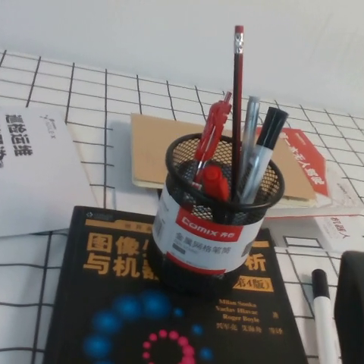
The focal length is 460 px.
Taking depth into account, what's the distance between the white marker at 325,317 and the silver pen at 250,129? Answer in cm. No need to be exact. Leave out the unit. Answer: 18
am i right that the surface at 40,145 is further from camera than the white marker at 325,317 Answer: Yes
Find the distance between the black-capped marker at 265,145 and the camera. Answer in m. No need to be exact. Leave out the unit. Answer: 0.35
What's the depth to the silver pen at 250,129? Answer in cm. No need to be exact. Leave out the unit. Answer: 36
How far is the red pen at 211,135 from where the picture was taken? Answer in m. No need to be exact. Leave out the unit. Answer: 0.36
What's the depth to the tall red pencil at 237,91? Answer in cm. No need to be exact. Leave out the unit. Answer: 35
